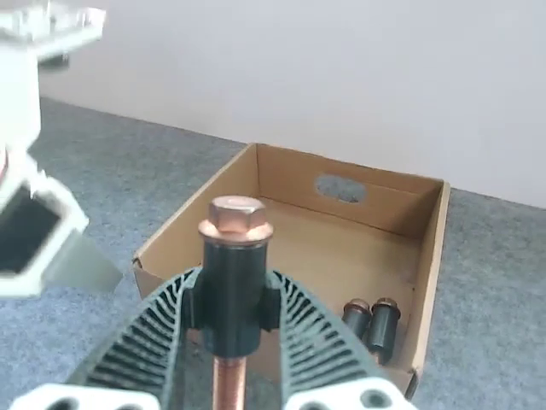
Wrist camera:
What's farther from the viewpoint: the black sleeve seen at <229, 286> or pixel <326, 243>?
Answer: pixel <326, 243>
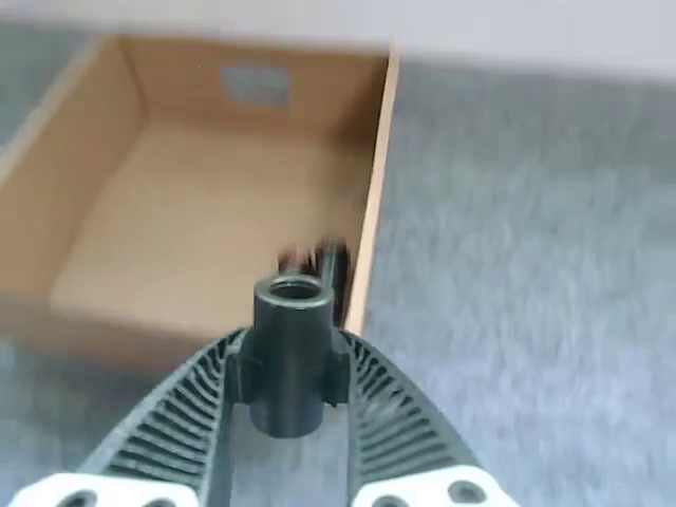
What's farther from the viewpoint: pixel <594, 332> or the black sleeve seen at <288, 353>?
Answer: pixel <594, 332>
